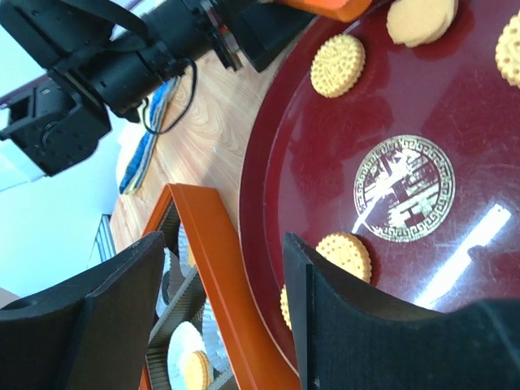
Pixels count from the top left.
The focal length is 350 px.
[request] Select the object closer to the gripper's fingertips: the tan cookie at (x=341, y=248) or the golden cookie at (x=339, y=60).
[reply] the tan cookie
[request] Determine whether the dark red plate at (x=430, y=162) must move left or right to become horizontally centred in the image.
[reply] left
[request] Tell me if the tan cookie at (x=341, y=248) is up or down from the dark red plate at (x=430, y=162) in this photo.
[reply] down
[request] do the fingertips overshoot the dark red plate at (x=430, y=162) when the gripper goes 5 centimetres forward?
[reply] no
